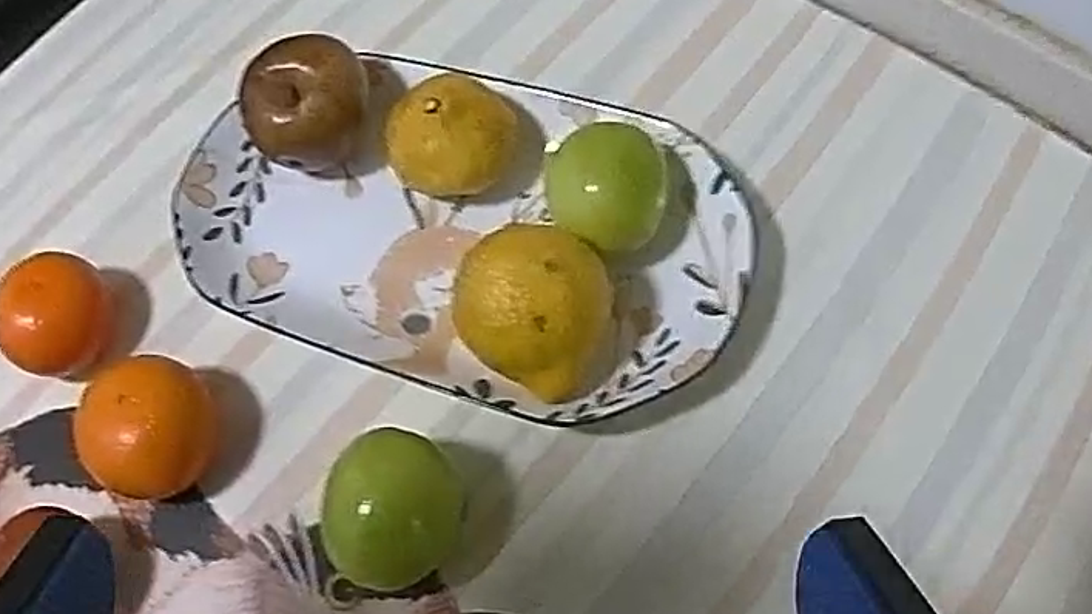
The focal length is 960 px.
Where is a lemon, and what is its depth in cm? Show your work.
Position in the image: (531, 301)
Edges: (465, 258), (606, 349)
Apparent size = √((606 − 465)² + (349 − 258)²) = 168 px
Real size ≈ 6.6 cm
Distance = focal length × real size / apparent size = 960 × 6.6 / 168 = 37.7 cm
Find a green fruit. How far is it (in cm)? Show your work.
Position in the image: (394, 503)
Edges: (392, 428), (392, 591)
Apparent size = 591 − 428 = 163 px
Real size ≈ 6.3 cm
Distance = focal length × real size / apparent size = 960 × 6.3 / 163 = 37.1 cm
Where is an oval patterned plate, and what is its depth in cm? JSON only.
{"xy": [333, 259], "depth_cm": 45.4}
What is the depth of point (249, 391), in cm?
43.5
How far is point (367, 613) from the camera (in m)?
0.372
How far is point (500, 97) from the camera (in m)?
0.437
